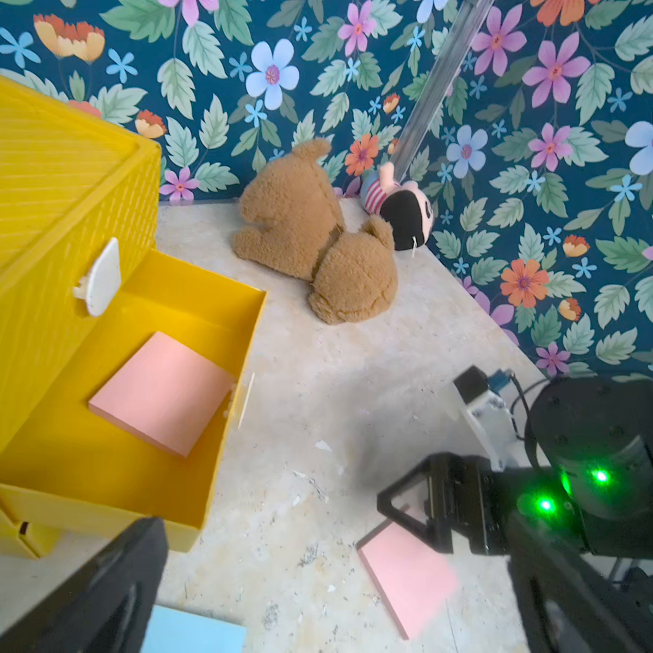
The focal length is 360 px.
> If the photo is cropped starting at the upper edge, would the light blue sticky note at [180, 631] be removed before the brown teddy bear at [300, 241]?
No.
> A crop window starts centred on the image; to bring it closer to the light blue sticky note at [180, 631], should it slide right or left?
Left.
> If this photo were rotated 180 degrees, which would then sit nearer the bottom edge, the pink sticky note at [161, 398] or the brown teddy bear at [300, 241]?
The brown teddy bear.
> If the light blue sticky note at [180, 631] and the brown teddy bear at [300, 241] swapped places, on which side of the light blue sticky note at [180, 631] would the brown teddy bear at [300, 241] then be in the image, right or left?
Left.
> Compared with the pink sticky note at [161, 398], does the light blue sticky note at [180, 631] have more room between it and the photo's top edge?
Yes.
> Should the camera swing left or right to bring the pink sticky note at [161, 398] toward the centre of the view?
Left.
